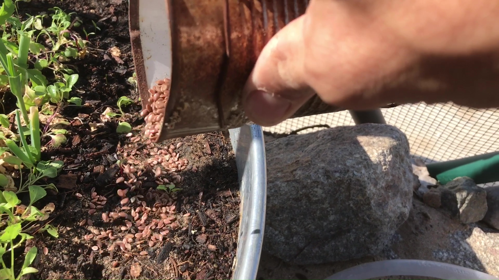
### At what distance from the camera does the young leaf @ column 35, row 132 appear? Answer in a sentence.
I'd estimate 23.9 cm.

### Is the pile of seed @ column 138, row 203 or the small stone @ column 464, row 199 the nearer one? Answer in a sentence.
The pile of seed sits closer.

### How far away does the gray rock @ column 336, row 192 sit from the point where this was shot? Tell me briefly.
Estimated at 29.0 cm.

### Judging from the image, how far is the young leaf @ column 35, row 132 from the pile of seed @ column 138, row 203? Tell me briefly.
Roughly 7.0 cm in a straight line.

